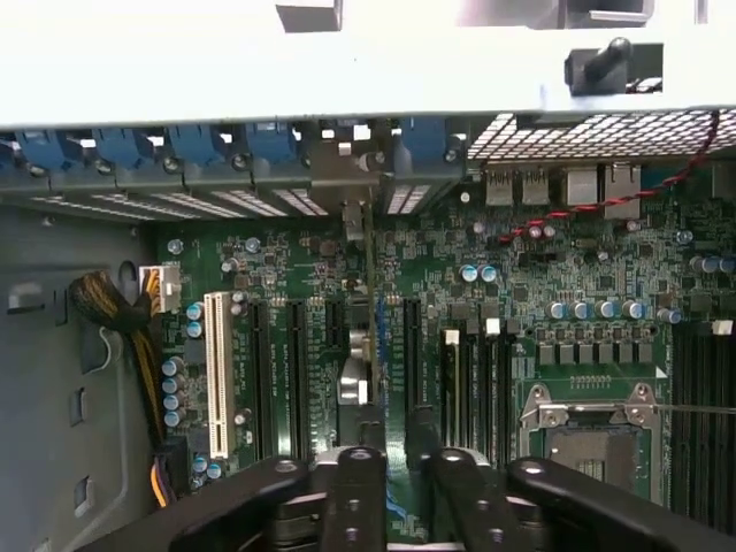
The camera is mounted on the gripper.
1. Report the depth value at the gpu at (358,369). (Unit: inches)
About 7.1in.
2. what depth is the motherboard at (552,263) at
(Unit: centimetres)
About 24.0cm.
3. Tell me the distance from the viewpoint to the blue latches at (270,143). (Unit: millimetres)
About 119mm.
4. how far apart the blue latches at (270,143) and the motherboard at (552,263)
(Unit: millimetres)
About 175mm.
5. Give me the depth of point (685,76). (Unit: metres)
About 0.089m.
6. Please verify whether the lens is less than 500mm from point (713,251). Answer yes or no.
Yes.
